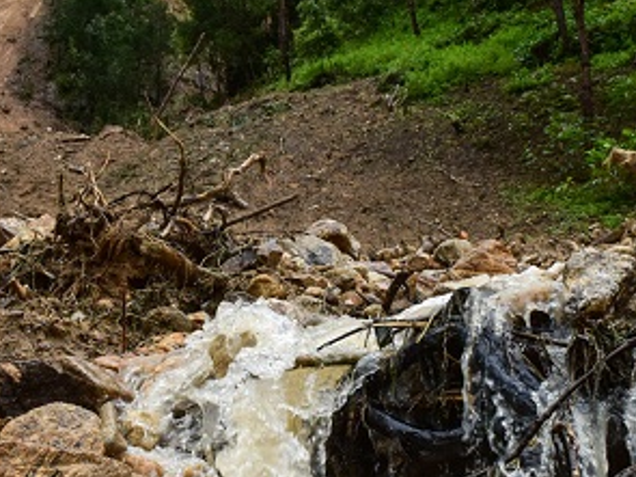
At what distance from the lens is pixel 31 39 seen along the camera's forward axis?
41527 millimetres

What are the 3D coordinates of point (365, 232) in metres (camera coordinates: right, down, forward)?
(0.62, -0.08, 12.42)

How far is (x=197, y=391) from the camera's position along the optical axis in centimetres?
558

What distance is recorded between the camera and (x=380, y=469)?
16.4 ft

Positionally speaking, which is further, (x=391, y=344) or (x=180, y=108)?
(x=180, y=108)

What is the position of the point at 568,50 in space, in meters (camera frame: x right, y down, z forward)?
(4.89, -3.71, 18.25)

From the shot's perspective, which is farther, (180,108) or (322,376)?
(180,108)

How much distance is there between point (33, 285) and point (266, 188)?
833cm

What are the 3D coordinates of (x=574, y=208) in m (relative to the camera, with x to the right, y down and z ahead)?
(3.46, -0.39, 12.44)

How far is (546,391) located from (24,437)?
2.80 m

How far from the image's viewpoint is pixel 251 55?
97.0 ft

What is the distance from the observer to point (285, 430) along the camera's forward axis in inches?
207

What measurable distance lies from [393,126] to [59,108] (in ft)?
74.4

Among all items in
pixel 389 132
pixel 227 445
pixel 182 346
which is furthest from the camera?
pixel 389 132

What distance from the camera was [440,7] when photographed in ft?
89.6

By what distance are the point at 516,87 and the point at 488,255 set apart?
1008 cm

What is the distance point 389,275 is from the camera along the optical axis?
8.58m

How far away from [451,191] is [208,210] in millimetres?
6484

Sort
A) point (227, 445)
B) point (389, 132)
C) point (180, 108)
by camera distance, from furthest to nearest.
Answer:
point (180, 108)
point (389, 132)
point (227, 445)

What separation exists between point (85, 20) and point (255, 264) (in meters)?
25.9

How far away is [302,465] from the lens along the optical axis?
5.07 meters

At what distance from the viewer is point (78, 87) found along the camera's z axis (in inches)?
1227

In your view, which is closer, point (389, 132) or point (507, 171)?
point (507, 171)
